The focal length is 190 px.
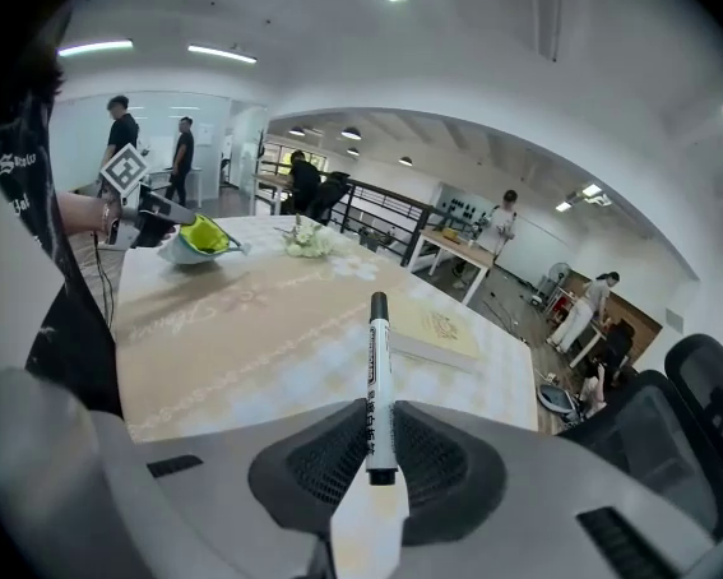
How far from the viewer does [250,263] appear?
477mm

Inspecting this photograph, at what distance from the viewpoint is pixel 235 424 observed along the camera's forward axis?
6.82 inches

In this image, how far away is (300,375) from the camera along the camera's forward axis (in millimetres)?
255

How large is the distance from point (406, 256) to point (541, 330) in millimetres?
2857

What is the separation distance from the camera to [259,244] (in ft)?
1.91

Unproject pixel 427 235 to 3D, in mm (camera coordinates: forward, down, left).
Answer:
(1854, -559, -662)

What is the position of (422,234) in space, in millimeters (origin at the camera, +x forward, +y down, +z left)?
(1870, -574, -613)

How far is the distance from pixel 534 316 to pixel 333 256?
172.44 inches

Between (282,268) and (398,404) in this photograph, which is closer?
(398,404)

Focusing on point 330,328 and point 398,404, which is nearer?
point 398,404

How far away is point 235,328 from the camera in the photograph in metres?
0.29

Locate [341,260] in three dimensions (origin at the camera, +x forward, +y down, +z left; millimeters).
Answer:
(626, -93, 67)

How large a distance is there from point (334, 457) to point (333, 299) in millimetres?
371

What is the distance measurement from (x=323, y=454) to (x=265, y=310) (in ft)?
1.08

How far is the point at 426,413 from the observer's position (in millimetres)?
78

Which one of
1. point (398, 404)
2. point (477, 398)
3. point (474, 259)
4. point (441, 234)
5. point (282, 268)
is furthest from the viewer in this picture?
point (441, 234)

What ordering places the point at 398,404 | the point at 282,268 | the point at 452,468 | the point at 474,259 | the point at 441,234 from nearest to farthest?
the point at 452,468 < the point at 398,404 < the point at 282,268 < the point at 474,259 < the point at 441,234

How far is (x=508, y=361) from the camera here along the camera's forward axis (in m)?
0.40

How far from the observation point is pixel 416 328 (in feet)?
1.12

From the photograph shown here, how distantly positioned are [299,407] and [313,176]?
105.86 inches

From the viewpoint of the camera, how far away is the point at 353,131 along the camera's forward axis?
13.422 feet

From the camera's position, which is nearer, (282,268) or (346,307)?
(346,307)

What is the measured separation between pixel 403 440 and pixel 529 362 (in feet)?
1.90
